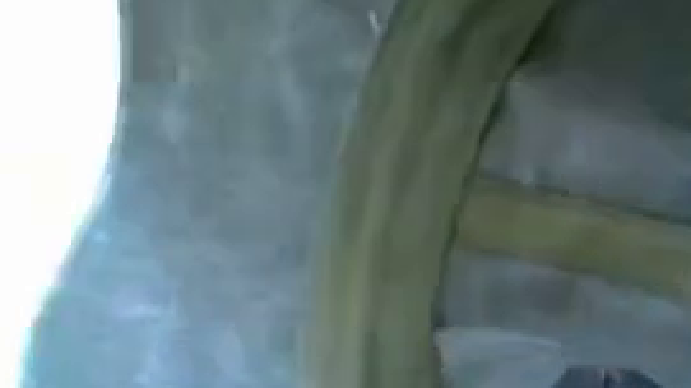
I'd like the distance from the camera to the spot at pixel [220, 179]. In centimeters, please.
18.5 cm from the camera.
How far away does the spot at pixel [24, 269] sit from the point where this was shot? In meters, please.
The camera is 0.257 m from the spot at pixel [24, 269].
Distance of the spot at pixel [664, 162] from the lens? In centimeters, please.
Its depth is about 15.4 cm.
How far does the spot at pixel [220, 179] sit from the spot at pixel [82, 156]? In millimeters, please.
80 mm
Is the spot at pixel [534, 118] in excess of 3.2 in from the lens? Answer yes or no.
yes
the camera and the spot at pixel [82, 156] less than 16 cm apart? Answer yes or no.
no
